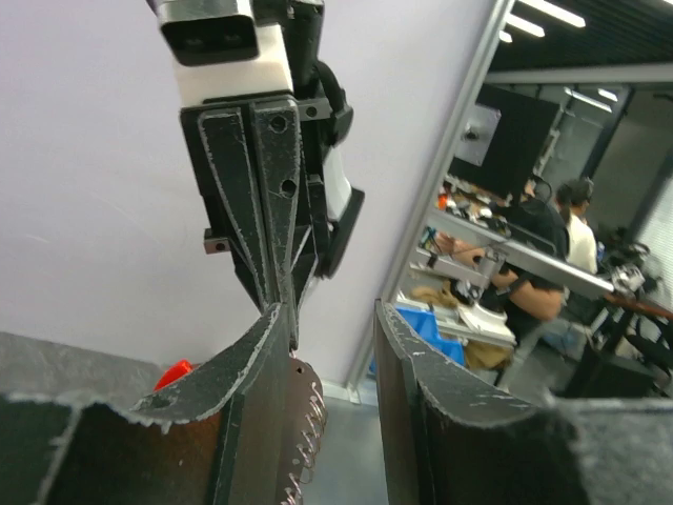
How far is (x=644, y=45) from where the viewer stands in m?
4.023

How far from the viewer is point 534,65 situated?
199.76 inches

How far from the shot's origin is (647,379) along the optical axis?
2.797 meters

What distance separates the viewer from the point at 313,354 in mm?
949

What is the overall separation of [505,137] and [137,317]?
822 mm

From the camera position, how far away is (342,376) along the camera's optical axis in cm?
97.7

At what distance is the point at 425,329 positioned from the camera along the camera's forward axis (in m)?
1.179

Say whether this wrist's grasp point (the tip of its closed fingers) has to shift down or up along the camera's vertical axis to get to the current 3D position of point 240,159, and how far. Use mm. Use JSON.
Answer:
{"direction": "up", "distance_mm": 67}

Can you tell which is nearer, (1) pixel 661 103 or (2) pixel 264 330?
(2) pixel 264 330

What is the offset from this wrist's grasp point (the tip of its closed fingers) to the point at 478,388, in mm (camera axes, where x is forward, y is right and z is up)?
(-71, 26, -5)

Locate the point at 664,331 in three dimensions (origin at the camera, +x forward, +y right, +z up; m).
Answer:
(3.548, 2.583, -0.627)

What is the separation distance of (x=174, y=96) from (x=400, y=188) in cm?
42.6

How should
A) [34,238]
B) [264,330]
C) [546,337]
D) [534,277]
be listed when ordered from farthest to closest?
[546,337], [534,277], [34,238], [264,330]

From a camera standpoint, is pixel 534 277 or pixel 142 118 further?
pixel 534 277

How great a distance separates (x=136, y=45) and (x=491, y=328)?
49.08 inches

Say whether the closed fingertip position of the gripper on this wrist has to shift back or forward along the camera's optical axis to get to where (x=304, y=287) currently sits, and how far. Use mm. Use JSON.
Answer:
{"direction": "forward", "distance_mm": 118}

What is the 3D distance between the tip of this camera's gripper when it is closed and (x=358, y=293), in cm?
77.0

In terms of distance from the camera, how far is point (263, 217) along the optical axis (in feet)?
0.776

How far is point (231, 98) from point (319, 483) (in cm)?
64.8

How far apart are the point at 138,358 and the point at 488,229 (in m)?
0.760

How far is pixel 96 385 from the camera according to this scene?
0.750 m

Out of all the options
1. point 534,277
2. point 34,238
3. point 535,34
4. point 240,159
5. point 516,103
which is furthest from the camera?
point 535,34

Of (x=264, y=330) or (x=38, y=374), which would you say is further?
(x=38, y=374)

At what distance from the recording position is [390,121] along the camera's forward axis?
0.808 m

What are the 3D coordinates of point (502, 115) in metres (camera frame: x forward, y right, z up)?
(0.935, 0.342, 0.284)

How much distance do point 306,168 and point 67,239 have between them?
71.4cm

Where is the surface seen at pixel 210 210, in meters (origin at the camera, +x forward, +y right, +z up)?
(0.275, -0.076, 0.025)
